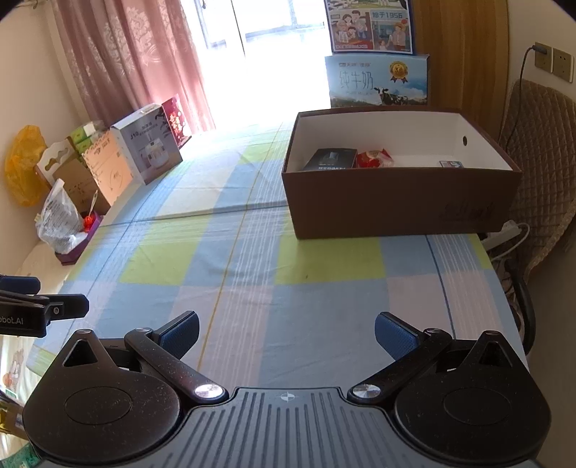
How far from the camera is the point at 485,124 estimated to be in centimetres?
70.1

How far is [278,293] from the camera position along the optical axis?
0.348 m

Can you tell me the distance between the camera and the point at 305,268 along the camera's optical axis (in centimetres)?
37.1

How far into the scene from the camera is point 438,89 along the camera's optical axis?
65.7 cm

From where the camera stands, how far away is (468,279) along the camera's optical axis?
30.0 cm

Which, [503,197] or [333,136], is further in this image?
[333,136]

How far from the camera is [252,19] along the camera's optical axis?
4.160 feet

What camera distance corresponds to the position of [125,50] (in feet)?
3.694

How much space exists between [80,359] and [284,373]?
0.777ft

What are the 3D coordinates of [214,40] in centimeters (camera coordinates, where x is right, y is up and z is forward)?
(-46.4, 133.6, 129.8)

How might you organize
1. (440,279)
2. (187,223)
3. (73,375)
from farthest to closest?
1. (187,223)
2. (440,279)
3. (73,375)

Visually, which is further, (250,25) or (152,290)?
(250,25)

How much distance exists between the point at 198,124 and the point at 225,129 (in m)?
0.973

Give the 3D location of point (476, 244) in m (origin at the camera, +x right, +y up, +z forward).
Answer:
(0.287, 0.008, 0.336)

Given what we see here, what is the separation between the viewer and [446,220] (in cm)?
34.0

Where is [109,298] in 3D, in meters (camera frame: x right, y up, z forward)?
(-0.310, -0.086, 0.392)

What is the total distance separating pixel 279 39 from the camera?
138.0 cm

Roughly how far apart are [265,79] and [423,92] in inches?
55.14

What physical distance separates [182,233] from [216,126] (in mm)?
1372

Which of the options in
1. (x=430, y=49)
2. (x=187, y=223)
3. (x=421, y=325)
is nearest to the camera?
(x=421, y=325)

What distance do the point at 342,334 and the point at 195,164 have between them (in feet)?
1.945

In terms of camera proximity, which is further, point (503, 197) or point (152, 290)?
point (152, 290)

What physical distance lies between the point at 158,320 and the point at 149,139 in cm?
50.2
